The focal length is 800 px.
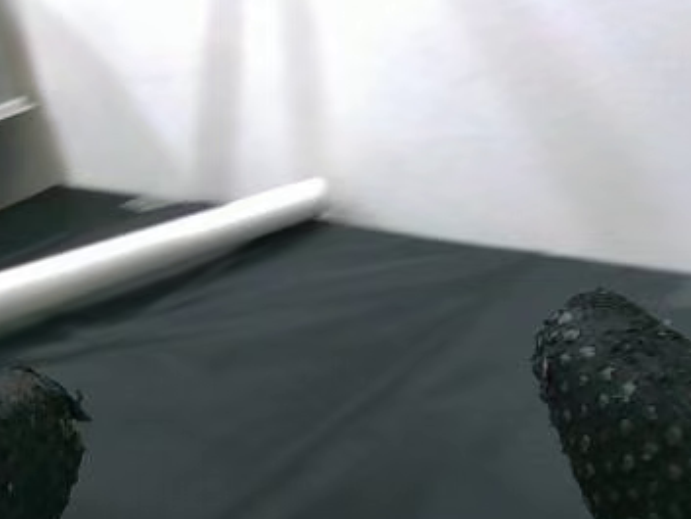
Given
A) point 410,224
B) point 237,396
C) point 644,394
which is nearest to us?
point 644,394

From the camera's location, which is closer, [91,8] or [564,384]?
[564,384]

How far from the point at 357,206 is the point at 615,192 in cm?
22.5

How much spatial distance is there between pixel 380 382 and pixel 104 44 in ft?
1.80

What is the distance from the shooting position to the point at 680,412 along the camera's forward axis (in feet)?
0.24

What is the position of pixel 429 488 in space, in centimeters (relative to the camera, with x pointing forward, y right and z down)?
(33.7, 3.5, 9.7)

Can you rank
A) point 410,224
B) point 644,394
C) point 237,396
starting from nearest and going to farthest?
point 644,394 → point 237,396 → point 410,224

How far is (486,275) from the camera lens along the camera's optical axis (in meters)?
0.54

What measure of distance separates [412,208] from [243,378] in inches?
9.87

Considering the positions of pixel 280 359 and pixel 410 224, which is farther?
pixel 410 224

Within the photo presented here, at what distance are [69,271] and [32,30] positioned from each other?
455mm

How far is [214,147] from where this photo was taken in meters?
0.77

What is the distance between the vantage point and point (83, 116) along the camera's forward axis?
0.89 meters

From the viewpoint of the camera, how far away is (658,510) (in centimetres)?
7.8

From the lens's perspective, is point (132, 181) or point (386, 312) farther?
point (132, 181)

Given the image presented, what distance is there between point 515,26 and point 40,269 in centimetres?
35.7

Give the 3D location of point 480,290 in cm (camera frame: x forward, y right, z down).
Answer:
(52.1, 8.5, 2.0)

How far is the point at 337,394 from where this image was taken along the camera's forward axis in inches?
16.42

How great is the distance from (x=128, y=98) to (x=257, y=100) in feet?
0.60

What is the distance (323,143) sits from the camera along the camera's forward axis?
68.5cm

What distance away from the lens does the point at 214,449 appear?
1.250ft

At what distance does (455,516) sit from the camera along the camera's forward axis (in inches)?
12.52

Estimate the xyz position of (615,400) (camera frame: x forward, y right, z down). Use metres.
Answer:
(0.083, 0.027, 0.014)
